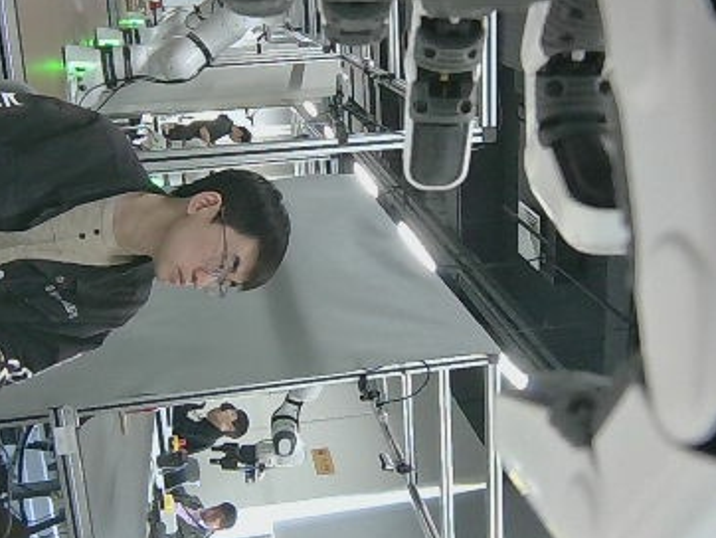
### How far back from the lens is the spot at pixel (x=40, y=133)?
154 cm

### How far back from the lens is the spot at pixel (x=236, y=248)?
159 cm

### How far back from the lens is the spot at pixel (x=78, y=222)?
161 cm

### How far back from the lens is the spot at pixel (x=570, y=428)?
12 cm

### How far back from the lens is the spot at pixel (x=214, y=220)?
158 cm

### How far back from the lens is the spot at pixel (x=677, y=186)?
8 cm

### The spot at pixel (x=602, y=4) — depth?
9 cm

